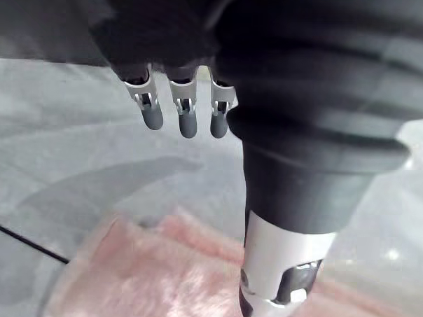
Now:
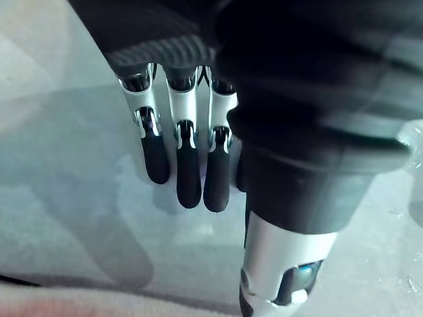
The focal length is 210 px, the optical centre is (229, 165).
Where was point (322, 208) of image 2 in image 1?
on the gripper
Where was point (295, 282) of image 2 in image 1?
on the gripper
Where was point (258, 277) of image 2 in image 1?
on the gripper
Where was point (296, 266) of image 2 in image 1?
on the gripper
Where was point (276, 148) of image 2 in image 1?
on the gripper
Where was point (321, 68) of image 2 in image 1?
on the gripper
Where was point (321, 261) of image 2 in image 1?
on the gripper
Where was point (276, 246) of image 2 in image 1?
on the gripper
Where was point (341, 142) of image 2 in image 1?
on the gripper
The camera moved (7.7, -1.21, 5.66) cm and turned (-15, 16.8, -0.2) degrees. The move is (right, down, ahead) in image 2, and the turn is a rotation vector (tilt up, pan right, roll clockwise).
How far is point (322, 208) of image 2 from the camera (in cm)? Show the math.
In image 1: it moves with the camera, so can't triangulate
Estimated depth ≈ 5.1 cm
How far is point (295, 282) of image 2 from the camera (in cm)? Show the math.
In image 1: it moves with the camera, so can't triangulate
Estimated depth ≈ 7.7 cm
